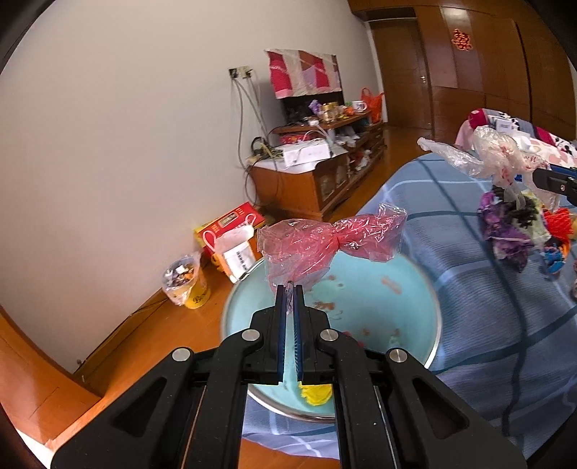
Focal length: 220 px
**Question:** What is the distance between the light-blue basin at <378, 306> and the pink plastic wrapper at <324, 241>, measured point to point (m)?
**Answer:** Straight line: 0.213 metres.

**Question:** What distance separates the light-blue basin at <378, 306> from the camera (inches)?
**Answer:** 11.7 inches or so.

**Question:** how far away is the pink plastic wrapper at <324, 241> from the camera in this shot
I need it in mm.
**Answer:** It's 143 millimetres away.

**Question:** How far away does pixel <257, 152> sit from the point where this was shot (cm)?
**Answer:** I'd estimate 137.7 centimetres.

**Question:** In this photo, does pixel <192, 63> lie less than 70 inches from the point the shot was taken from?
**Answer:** yes

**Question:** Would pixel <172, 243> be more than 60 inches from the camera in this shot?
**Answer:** no

